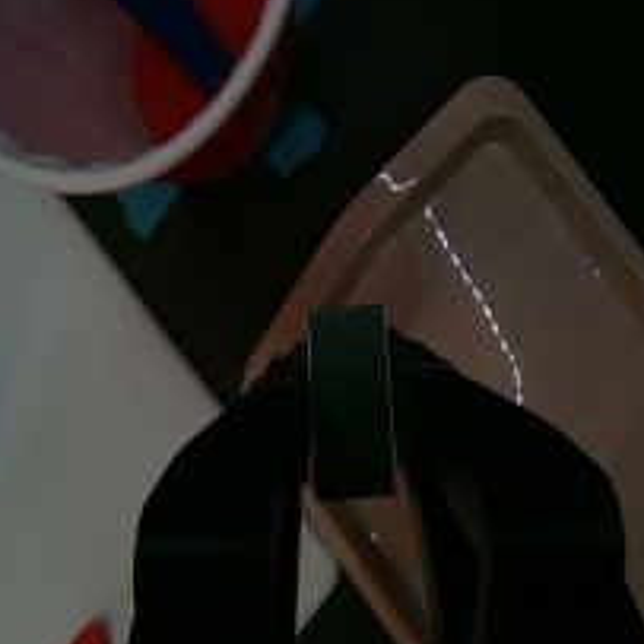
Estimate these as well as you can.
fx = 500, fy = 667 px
depth check: the surface at x=388, y=407 vs the surface at x=471, y=166, which is farther
Answer: The surface at x=471, y=166
Camera-to-surface at x=309, y=283 range (cm)? No need to be exact. Don't use digits.
Answer: Twenty centimetres
Distance from camera to the surface at x=312, y=452: does it exceed 30 centimetres? Yes or no?
Answer: No
Give the depth of the surface at x=334, y=261 relative to the camera. In cm, please. No need to be exact. Don't use digits.
Answer: Nineteen centimetres
What is the distance between the camera and the surface at x=55, y=242 (cm)? No need to be exact. Don't use digits.
Answer: Twenty-one centimetres
distance from camera to the surface at x=550, y=20 (cm)? No need to be exact. Don't use digits.
Answer: Twenty centimetres
Q: distance between the surface at x=55, y=242 and the surface at x=550, y=20 (cm)? No need to be exact. Don't use digits.
Answer: Twenty-two centimetres
